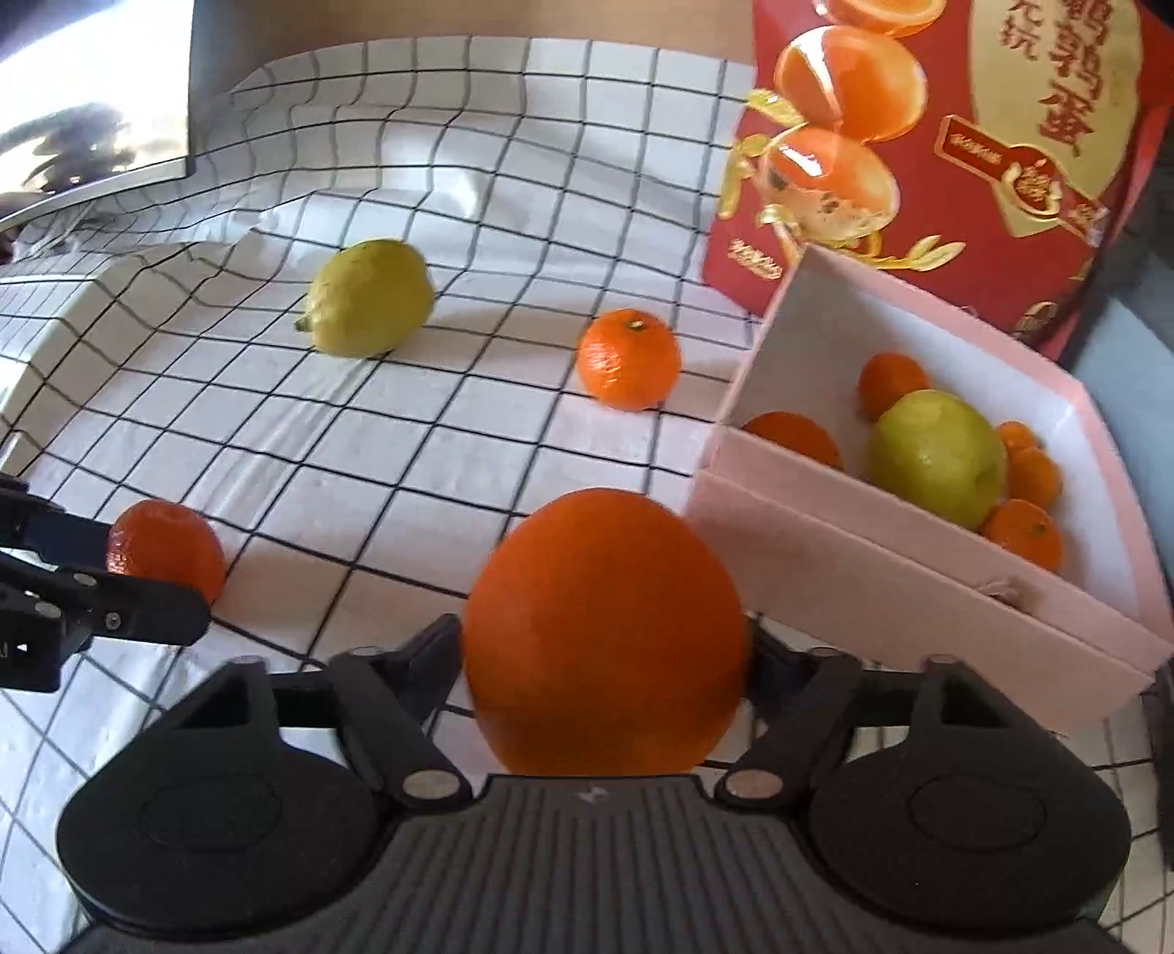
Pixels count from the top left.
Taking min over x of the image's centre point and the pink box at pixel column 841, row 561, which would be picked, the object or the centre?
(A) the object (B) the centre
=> (B)
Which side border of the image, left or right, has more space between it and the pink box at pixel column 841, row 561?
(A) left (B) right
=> (A)
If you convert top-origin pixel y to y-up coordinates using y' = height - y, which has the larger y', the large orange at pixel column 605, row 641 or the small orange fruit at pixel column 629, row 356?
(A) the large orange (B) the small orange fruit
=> (B)
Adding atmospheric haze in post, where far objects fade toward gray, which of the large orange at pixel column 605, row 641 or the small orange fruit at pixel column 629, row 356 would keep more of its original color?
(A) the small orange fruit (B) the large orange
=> (B)
